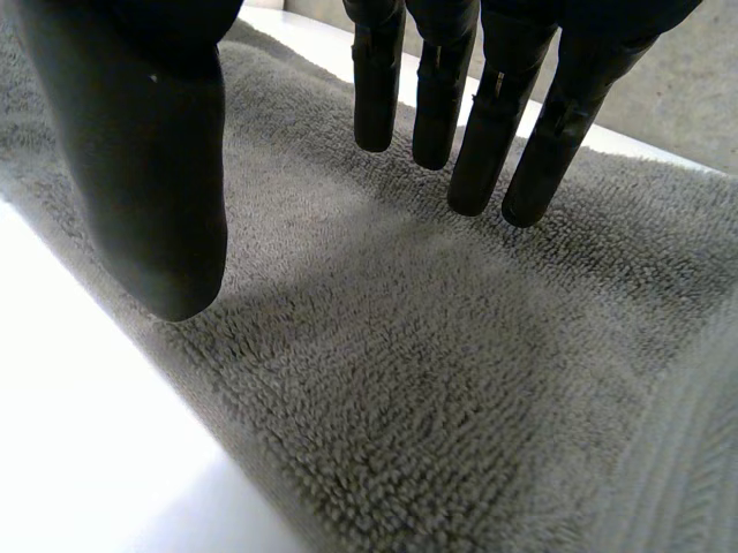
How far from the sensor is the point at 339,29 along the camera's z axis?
807 mm

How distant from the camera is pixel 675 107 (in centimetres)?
53.1

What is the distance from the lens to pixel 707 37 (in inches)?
19.51

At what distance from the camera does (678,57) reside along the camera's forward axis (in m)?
0.516

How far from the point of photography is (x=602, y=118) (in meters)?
0.583

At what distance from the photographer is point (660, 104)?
540 millimetres

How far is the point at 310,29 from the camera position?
0.749 m
